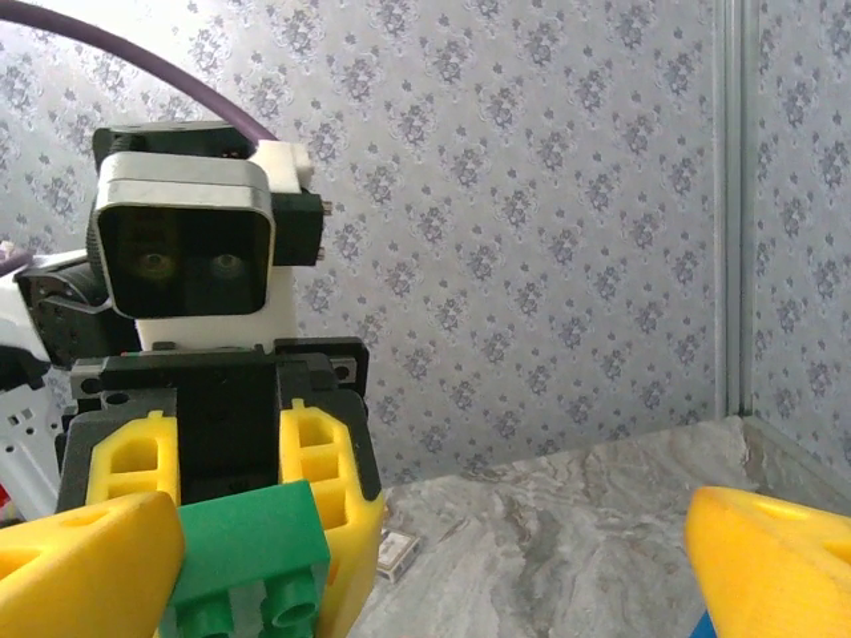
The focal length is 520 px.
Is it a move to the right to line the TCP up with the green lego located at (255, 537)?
no
